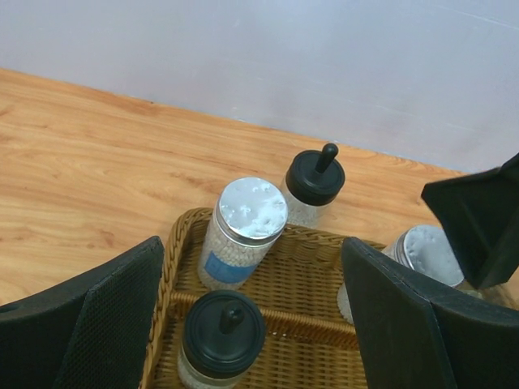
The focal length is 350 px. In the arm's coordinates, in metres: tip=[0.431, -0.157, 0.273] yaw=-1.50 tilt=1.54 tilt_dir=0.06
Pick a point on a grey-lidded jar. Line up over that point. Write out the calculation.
Grey-lidded jar: pixel (250, 210)
Where the gripper would land: (215, 336)
Gap right in the picture ≈ 0.015 m
Gap up in the picture ≈ 0.085 m
Picture right, in the arm's axes = (cos(yaw), sin(yaw)) = (cos(-1.50), sin(-1.50)) = (0.071, -0.997)
Picture up, in the arm's axes = (-sin(yaw), cos(yaw)) = (0.997, 0.071)
Move = gap right × picture right + gap up × picture up = 0.015 × (0.071, -0.997) + 0.085 × (0.997, 0.071) = (0.086, -0.009) m
New position = tip + move = (0.431, -0.157) + (0.086, -0.009) = (0.517, -0.166) m
Length of the move = √(0.086² + (-0.009)²) = 0.086 m
Already lined up (within 0.02 m)? 0.086 ≥ 0.02, so no
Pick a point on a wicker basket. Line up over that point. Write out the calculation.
Wicker basket: pixel (308, 358)
Where the gripper would land: (215, 336)
Gap right in the picture ≈ 0.111 m
Gap up in the picture ≈ 0.019 m, after correcting for the viewing angle (in raw pixels, the point is below the landing spot)
Picture right, in the arm's axes = (cos(yaw), sin(yaw)) = (cos(-1.50), sin(-1.50)) = (0.071, -0.997)
Picture up, in the arm's axes = (-sin(yaw), cos(yaw)) = (0.997, 0.071)
Move = gap right × picture right + gap up × picture up = 0.111 × (0.071, -0.997) + 0.019 × (0.997, 0.071) = (0.027, -0.109) m
New position = tip + move = (0.431, -0.157) + (0.027, -0.109) = (0.458, -0.266) m
Length of the move = √(0.027² + (-0.109)²) = 0.112 m
Already lined up (within 0.02 m)? 0.112 ≥ 0.02, so no
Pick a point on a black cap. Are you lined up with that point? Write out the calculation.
Black cap: pixel (315, 176)
Where the gripper would land: (215, 336)
Gap right in the picture ≈ 0.092 m
Gap up in the picture ≈ 0.176 m
Picture right, in the arm's axes = (cos(yaw), sin(yaw)) = (cos(-1.50), sin(-1.50)) = (0.071, -0.997)
Picture up, in the arm's axes = (-sin(yaw), cos(yaw)) = (0.997, 0.071)
Move = gap right × picture right + gap up × picture up = 0.092 × (0.071, -0.997) + 0.176 × (0.997, 0.071) = (0.182, -0.079) m
New position = tip + move = (0.431, -0.157) + (0.182, -0.079) = (0.613, -0.236) m
Length of the move = √(0.182² + (-0.079)²) = 0.198 m
Lined up (within 0.02 m)? 0.198 ≥ 0.02, so no
